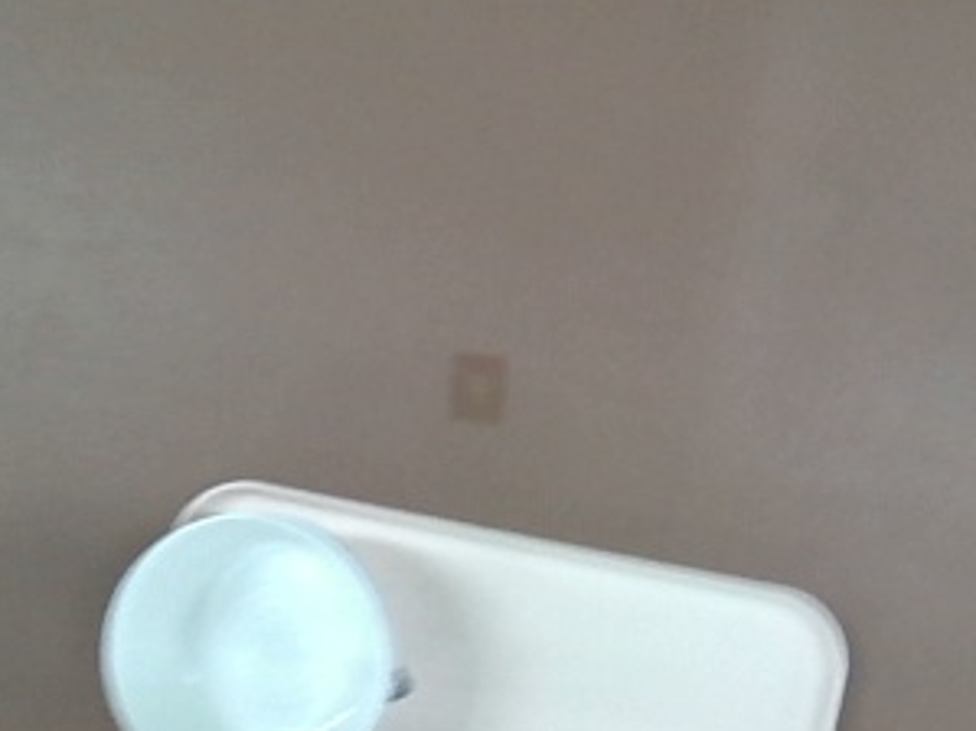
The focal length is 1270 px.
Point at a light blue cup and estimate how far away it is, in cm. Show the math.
Pixel: (249, 673)
Edges: (102, 655), (393, 655)
Size in pixels = 393 - 102 = 291 px
Actual size ~ 12.1 cm
Distance from the camera = focal length * actual size / size in pixels = 1270 * 12.1 / 291 = 52.8 cm
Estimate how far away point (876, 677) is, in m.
0.56
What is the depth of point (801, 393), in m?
0.56
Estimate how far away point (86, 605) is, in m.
0.58
